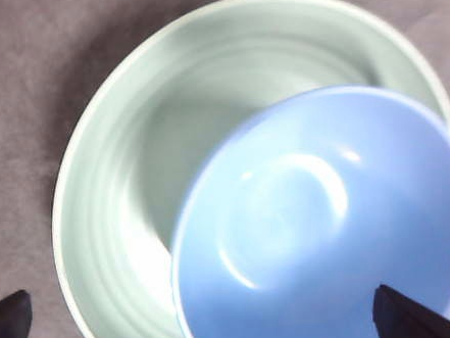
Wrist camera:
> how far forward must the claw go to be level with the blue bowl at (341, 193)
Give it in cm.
11.7cm more.
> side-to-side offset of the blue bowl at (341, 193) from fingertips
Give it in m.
Looks like 0.069m right.
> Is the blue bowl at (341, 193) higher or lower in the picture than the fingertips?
The blue bowl at (341, 193) is higher in the picture.
